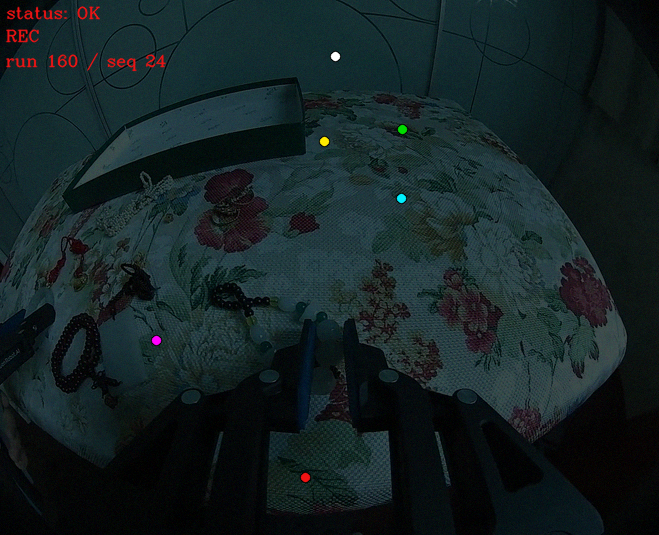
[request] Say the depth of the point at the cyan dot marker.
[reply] 7.6 inches.
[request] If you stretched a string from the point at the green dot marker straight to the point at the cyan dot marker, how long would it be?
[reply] 5.8 inches.
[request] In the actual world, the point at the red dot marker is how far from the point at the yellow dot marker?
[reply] 11.0 inches.
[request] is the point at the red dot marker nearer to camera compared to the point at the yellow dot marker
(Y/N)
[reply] Y.
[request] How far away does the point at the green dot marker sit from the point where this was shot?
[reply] 10.8 inches.
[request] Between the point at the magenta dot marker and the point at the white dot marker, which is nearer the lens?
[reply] The point at the magenta dot marker.
